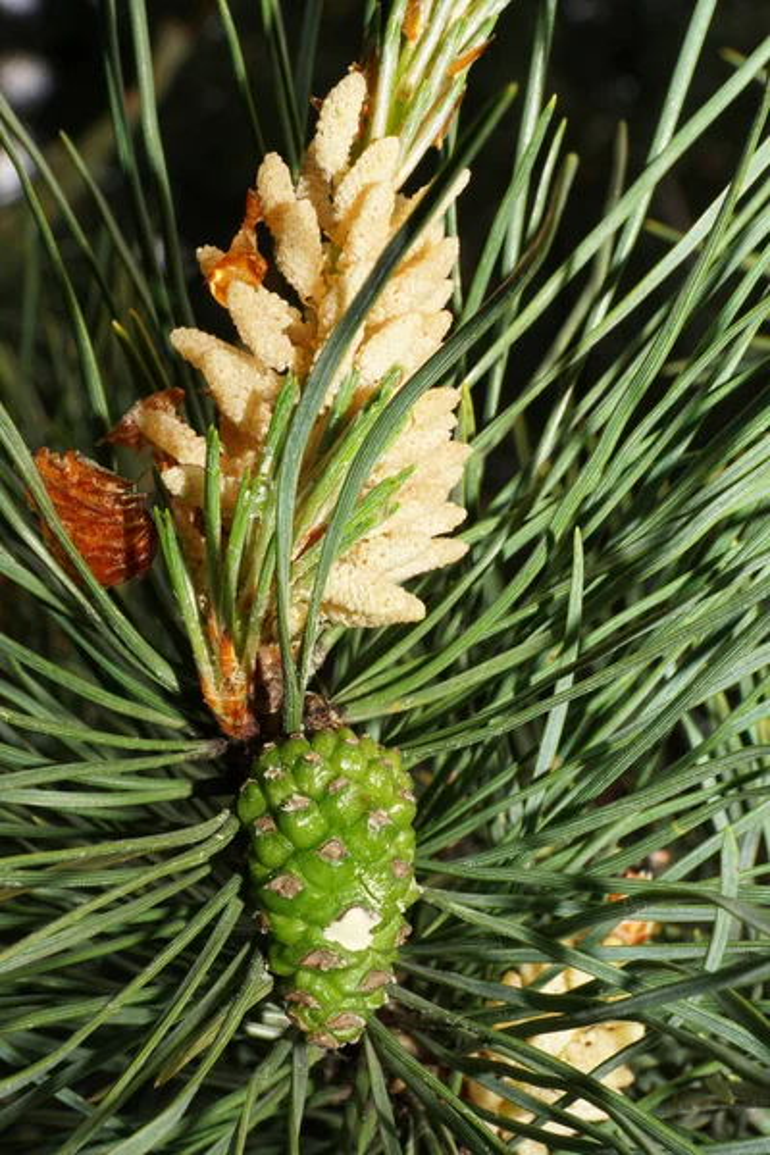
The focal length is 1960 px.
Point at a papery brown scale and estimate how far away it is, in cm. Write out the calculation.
Position in the image: (97, 518)
Edge pixels: (45, 449), (141, 574)
Size in the image = sqrt((141 - 45)^2 + (574 - 449)^2) = 158 px
Physical size ≈ 1.6 cm
Distance from the camera = focal length * physical size / size in the image = 1960 * 1.6 / 158 = 19.8 cm
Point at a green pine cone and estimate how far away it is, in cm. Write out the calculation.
Position in the image: (332, 874)
Edge pixels: (328, 732), (339, 1044)
Size in the image = sqrt((339 - 328)^2 + (1044 - 732)^2) = 312 px
Physical size ≈ 3.0 cm
Distance from the camera = focal length * physical size / size in the image = 1960 * 3.0 / 312 = 18.8 cm
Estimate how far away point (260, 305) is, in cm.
19.0
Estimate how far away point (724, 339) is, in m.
0.198
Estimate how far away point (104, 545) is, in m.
0.203
